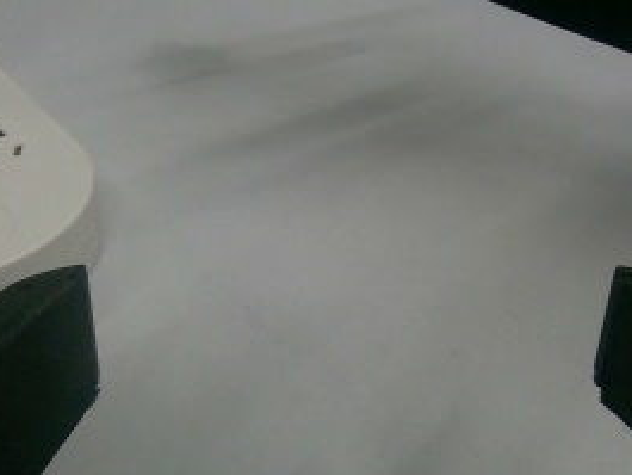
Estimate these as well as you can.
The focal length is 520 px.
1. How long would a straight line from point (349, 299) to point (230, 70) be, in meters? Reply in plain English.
Going straight from point (349, 299) to point (230, 70) covers 0.197 meters.
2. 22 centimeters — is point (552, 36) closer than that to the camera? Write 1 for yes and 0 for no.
0
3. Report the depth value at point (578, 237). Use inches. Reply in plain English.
Point (578, 237) is at a depth of 10.3 inches.
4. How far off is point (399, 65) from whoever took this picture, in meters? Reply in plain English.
Point (399, 65) has a depth from the camera of 0.385 meters.
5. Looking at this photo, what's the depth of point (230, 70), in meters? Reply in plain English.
Looking through the camera, point (230, 70) is about 0.332 meters away.
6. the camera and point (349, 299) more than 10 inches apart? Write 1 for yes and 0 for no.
0
